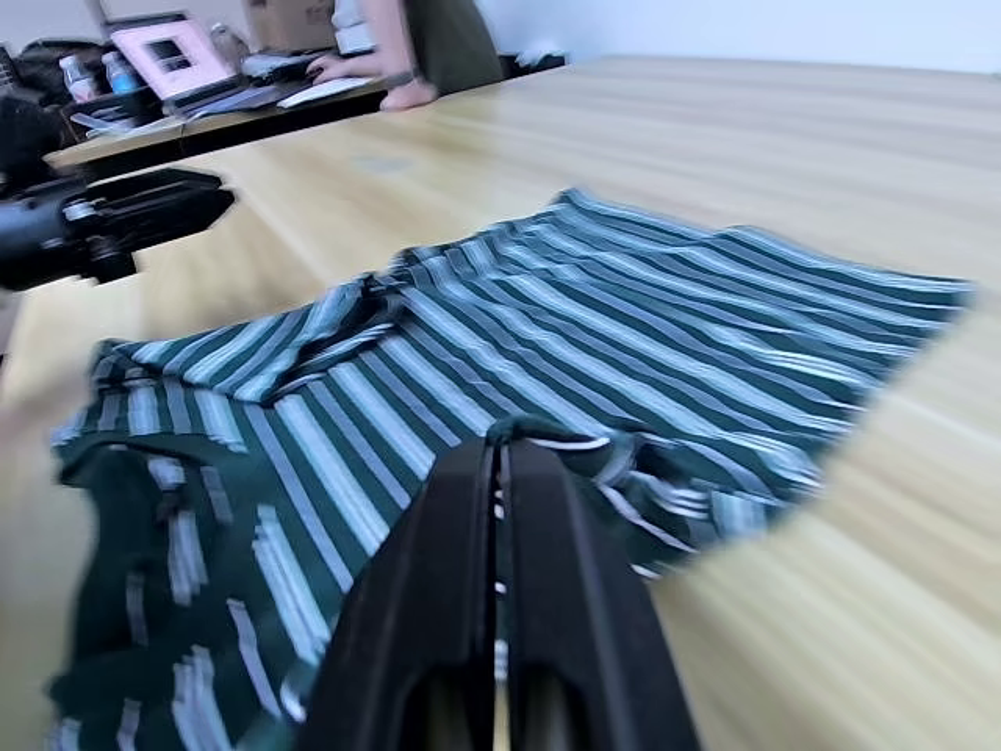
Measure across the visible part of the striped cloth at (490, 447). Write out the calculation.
Physical size: about 43.1 cm
Opposite edges: (85, 580), (968, 291)
Apparent size = sqrt((968 - 85)^2 + (580 - 291)^2) = 929 px
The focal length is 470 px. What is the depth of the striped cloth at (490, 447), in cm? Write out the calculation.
Distance from the camera = focal length * physical size / apparent size = 470 * 43.1 / 929 = 21.8 cm
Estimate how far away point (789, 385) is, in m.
0.213
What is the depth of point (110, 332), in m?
0.364
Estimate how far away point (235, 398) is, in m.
0.265
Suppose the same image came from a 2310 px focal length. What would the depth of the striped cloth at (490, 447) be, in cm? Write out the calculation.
Distance from the camera = focal length * physical size / apparent size = 2310 * 43.1 / 929 = 107.2 cm
